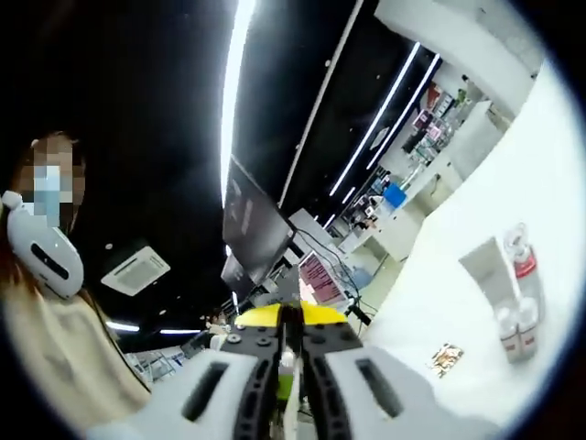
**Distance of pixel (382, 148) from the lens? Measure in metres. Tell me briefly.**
Estimated at 5.34 m.

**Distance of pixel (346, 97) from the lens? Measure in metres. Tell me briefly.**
Estimated at 2.83 m.

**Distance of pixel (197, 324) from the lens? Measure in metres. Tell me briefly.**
Estimated at 4.32 m.

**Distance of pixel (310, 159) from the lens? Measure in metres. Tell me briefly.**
Estimated at 3.83 m.

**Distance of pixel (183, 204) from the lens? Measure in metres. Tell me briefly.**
Estimated at 2.26 m.

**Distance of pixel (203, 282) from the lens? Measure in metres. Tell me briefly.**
Estimated at 4.13 m.

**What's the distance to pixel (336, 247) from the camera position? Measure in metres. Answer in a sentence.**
Its depth is about 4.05 m.

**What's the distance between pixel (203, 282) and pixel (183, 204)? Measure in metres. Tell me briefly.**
approx 2.64 m

